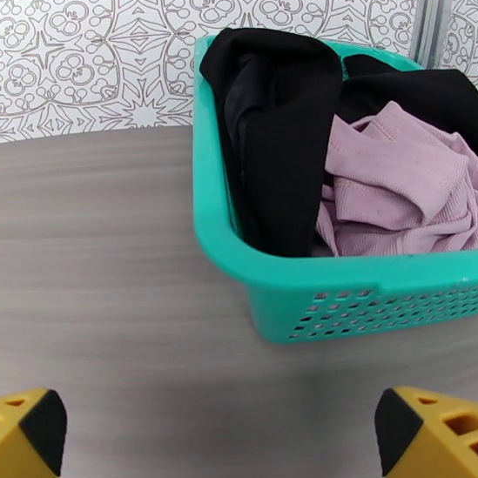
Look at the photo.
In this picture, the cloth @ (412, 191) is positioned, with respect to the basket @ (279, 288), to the right.
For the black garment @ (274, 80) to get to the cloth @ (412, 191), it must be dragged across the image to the right.
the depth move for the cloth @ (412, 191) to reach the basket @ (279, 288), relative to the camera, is closer
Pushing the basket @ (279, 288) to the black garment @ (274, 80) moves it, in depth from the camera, farther
